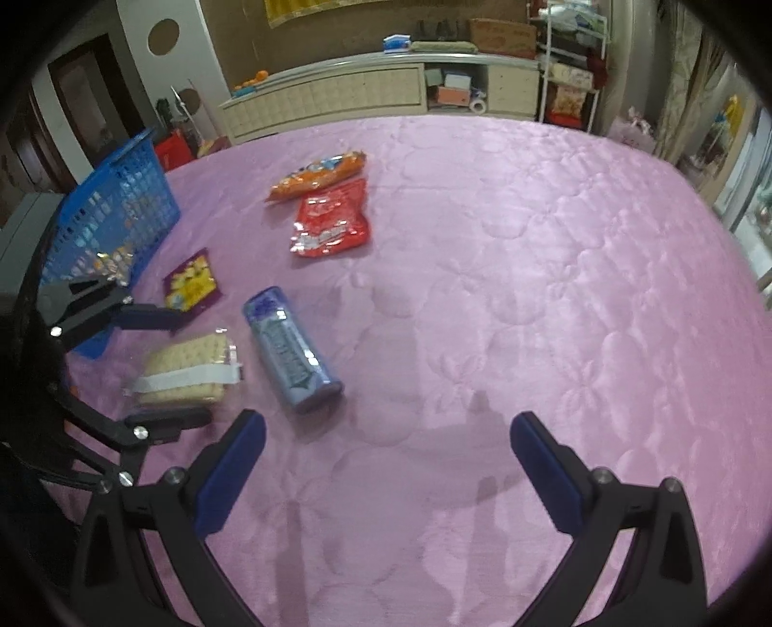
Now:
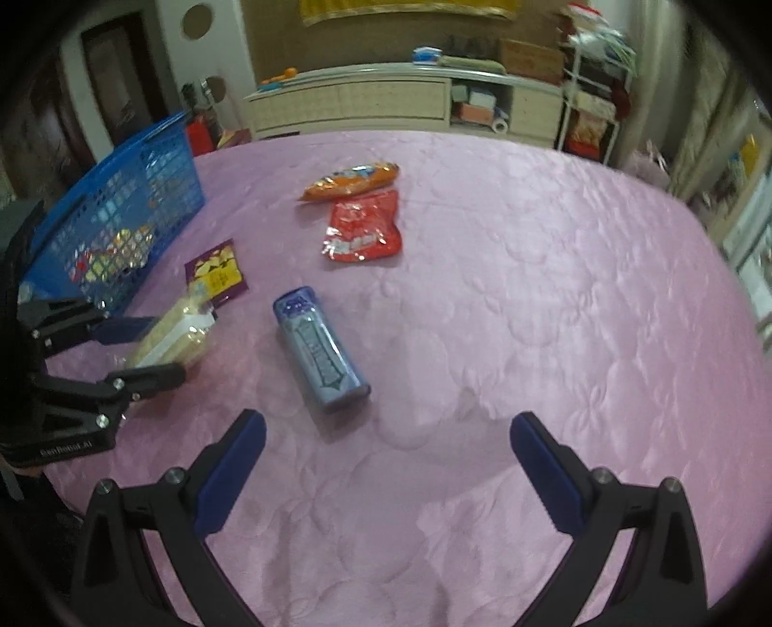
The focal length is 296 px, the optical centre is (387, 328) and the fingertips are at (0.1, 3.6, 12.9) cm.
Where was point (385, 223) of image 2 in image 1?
[353, 213]
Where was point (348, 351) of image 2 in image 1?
[318, 348]
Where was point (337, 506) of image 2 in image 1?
[319, 508]
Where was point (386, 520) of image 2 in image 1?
[370, 520]
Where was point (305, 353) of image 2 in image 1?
[274, 354]
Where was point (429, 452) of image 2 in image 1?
[410, 447]
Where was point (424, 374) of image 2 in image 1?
[399, 364]
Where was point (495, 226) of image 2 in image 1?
[470, 203]
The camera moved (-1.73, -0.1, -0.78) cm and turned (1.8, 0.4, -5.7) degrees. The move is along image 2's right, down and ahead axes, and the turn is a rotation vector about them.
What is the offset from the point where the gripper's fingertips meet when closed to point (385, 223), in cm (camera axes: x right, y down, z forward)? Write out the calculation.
Same point in image 1: (353, 213)
Lens distortion: small
Corrected for the turn = (353, 213) rotated by (-1.8, -0.4, 5.7) degrees = (362, 221)
Shift in x = 362 - 385 = -23 px
Pixels from centre = 362 - 387 = -25 px
Depth = (focal length * move right - pixels from centre * move ahead) / shift = (296 * (-1.73) - (-25) * (-0.78)) / (-23) = (-512.08 - 19.5) / (-23) = -531.58 / (-23) = 23.1 cm
Right of the camera ≈ -0.2 cm
Down from the camera ≈ -8.5 cm
From the fingertips = (right, down, depth) - fingertips = (-0.2, -8.5, 23.1) - (0.1, 3.6, 12.9) = (-0.3, -12.1, 10.2) cm
Between the fingers? no
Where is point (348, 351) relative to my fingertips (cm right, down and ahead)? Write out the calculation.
Same point in image 1: (318, 348)
Lens distortion: small
Corrected for the turn = (318, 348) rotated by (-1.8, -0.4, 5.7) degrees = (314, 350)
Shift in x = 314 - 348 = -34 px
Pixels from centre = 314 - 387 = -73 px
Depth = (focal length * move right - pixels from centre * move ahead) / shift = (296 * (-1.73) - (-73) * (-0.78)) / (-34) = (-512.08 - 56.94) / (-34) = -569.02 / (-34) = 16.7 cm
Right of the camera = (x - centre x) * depth / focal length = (348 - 387) * 16.7 / 296 = -2.2 cm
Down from the camera = (y - centre y) * depth / focal length = (351 - 328) * 16.7 / 296 = 1.3 cm
From the fingertips = (right, down, depth) - fingertips = (-2.2, 1.3, 16.7) - (0.1, 3.6, 12.9) = (-2.3, -2.3, 3.8) cm
Between the fingers? no
